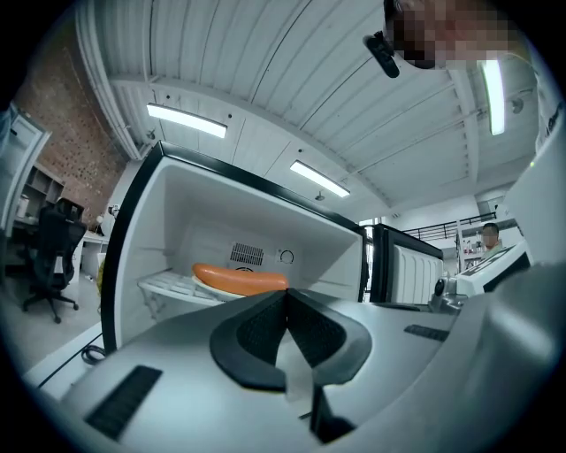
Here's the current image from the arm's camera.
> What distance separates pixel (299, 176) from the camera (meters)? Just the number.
2.56
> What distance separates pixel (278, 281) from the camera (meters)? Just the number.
0.21
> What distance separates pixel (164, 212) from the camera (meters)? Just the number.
0.15
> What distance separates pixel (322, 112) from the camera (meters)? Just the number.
1.29
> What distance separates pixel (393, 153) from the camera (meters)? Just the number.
1.53
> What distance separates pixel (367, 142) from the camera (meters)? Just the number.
1.53
